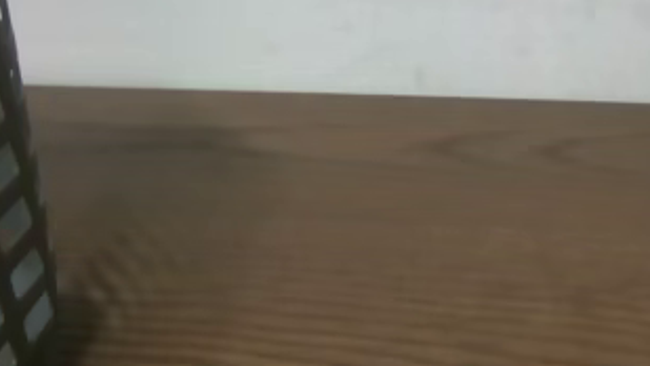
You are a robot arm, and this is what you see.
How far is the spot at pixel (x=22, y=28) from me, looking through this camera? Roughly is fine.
680 millimeters
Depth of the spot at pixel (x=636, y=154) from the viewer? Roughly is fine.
486 millimeters
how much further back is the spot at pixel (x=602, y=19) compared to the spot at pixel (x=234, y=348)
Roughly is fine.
186 millimeters
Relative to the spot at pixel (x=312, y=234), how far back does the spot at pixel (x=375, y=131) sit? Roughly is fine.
120 millimeters
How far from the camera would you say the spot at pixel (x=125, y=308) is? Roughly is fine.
395 millimeters
